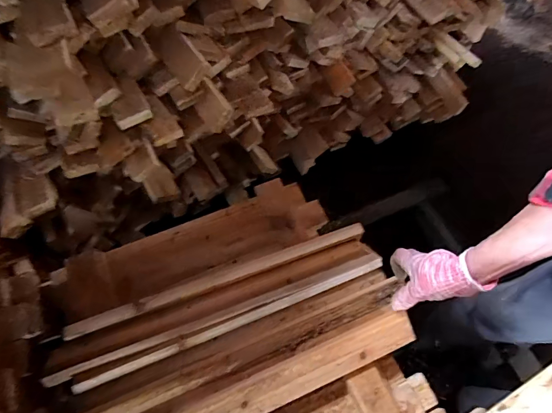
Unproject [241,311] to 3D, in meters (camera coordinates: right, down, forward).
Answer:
(-0.053, 0.159, 0.553)

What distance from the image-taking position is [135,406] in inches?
20.27

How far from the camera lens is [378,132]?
99.2cm

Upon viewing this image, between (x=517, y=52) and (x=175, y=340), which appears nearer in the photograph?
(x=175, y=340)

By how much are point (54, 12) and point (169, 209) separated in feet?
1.810

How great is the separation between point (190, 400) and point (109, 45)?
0.548m

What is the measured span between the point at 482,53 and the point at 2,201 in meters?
1.682

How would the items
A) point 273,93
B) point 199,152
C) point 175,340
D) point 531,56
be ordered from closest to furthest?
point 175,340, point 273,93, point 199,152, point 531,56

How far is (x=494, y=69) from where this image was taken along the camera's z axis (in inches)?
55.99

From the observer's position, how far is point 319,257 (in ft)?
1.975

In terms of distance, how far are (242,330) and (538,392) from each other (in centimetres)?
37.3

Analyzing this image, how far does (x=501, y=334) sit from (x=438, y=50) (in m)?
0.715

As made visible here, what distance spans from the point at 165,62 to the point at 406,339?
1.939 feet

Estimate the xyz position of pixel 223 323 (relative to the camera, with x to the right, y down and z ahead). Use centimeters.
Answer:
(-7.9, 17.7, 55.2)

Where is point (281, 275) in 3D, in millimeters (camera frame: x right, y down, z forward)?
(9, 111, 584)

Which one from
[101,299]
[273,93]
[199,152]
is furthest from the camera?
[199,152]

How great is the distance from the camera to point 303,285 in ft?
1.876

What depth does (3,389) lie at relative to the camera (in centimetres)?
46.5

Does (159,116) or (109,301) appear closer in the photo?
(159,116)

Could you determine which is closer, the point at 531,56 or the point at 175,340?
the point at 175,340

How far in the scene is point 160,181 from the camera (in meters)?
0.719

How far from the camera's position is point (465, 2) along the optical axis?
82.2cm

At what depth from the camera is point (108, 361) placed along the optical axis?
52.3 centimetres
